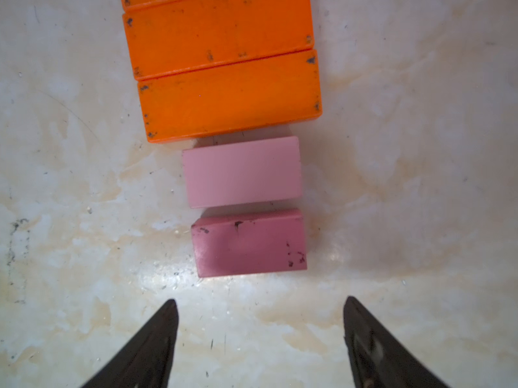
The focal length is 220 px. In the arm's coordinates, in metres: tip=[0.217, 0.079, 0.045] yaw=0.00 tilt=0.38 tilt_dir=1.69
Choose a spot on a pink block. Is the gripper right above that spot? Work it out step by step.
Pink block: at (242, 244)
Where the gripper would land: (259, 273)
Offset right in the image ≈ -0.008 m
Offset up in the image ≈ 0.022 m
Image right, in the arm's axes = (cos(yaw), sin(yaw)) = (cos(0.00), sin(0.00)) = (1.000, 0.000)
Image up, in the arm's axes = (-sin(yaw), cos(yaw)) = (0.000, 1.000)
Move = offset right × image right + offset up × image up = -0.008 × (1.000, 0.000) + 0.022 × (0.000, 1.000) = (-0.008, 0.022) m
Goal = tip + move = (0.217, 0.079) + (-0.008, 0.022) = (0.209, 0.101) m
Distance to move = √((-0.008)² + 0.022²) = 0.023 m
Lined up (within 0.02 m)? 0.023 ≥ 0.02, so no
